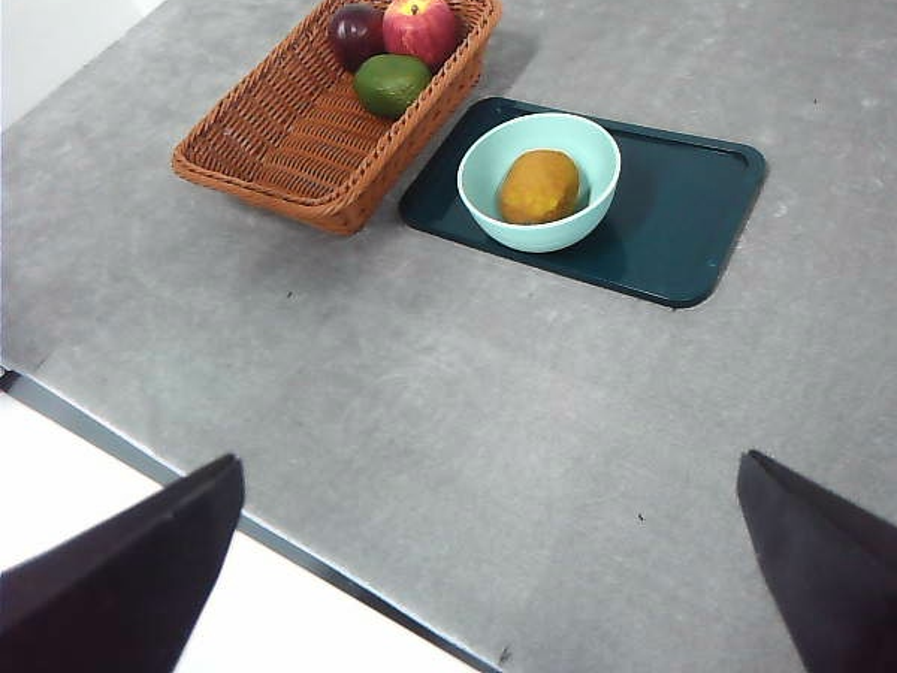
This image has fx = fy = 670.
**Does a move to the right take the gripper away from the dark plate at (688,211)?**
no

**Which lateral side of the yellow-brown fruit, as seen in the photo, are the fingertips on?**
left

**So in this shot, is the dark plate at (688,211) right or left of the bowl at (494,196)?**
right

